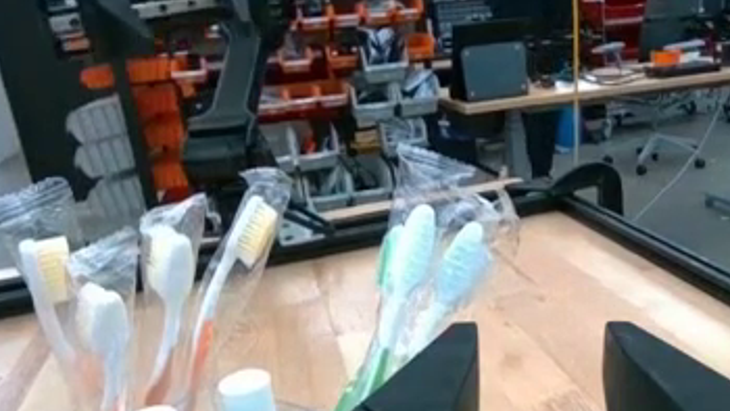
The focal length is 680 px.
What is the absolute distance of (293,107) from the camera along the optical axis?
2255 millimetres

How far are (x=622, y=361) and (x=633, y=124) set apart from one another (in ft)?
16.42

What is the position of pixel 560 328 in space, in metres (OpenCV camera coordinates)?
(0.152, 0.095, 0.504)

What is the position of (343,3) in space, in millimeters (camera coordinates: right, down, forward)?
(-58, -641, 2204)

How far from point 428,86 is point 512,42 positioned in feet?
1.04

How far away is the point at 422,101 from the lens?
225.0 centimetres

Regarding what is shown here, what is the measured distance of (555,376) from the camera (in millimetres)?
440

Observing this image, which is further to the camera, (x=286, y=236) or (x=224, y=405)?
(x=286, y=236)

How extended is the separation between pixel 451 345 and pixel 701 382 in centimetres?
3.4

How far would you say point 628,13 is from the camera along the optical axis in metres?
4.11

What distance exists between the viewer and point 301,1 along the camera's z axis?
2151 millimetres

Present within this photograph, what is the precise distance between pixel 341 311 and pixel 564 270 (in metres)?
0.21

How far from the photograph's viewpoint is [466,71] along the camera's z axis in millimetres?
2242

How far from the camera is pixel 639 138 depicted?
4336mm

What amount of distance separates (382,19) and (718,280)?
1.80m

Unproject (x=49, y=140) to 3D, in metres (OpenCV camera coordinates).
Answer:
(-1.723, -0.353, 4.088)

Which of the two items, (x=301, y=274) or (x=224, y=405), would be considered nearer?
(x=224, y=405)

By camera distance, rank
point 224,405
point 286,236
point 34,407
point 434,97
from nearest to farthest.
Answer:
point 224,405
point 34,407
point 286,236
point 434,97

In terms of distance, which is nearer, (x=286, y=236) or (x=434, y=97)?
(x=286, y=236)

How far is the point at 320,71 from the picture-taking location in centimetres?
227.0

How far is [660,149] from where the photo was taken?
4.06 meters

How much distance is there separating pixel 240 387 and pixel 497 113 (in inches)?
84.92

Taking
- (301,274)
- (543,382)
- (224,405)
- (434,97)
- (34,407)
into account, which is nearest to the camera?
(224,405)
